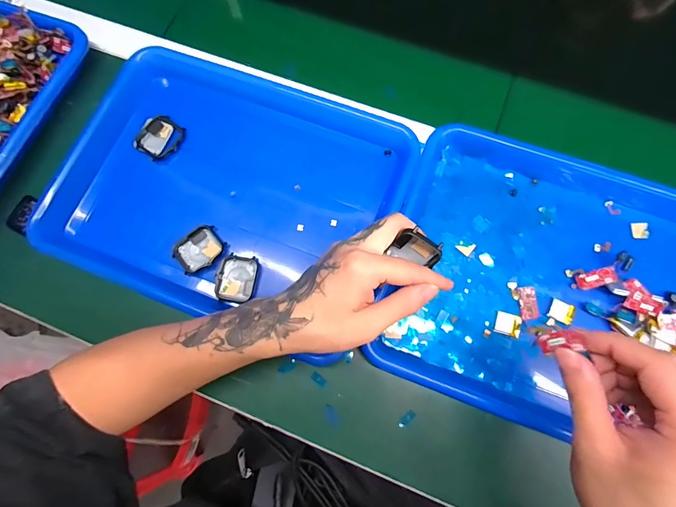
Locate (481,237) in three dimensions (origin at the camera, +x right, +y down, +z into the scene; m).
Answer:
(0.141, -0.016, 0.352)

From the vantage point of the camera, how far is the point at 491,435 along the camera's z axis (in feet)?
1.118

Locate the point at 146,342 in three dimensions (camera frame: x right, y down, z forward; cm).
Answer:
(-15.2, 7.0, 28.4)

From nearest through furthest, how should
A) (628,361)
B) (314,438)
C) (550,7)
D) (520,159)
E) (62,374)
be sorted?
(628,361) < (62,374) < (314,438) < (520,159) < (550,7)

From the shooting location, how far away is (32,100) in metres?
0.375

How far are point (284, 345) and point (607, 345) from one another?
0.207m

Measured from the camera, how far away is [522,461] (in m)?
0.327

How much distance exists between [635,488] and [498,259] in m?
0.199

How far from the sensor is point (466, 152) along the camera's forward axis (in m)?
0.376

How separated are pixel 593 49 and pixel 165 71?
98.1 centimetres

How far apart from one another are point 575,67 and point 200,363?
3.572 feet

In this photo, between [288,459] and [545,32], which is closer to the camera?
[288,459]

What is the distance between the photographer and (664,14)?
1.193 metres

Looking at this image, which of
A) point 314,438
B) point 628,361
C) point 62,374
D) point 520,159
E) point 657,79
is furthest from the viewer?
point 657,79

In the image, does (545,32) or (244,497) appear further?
(545,32)

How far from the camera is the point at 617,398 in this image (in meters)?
0.241

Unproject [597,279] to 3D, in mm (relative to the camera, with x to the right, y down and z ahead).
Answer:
(240, 24, 331)

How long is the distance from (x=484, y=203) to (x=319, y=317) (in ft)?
0.720

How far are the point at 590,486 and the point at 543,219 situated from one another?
23.5 cm

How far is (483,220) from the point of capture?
0.357 metres

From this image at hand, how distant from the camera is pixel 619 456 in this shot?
19.6cm

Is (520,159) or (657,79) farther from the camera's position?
(657,79)

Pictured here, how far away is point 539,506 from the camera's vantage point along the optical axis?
30.8cm
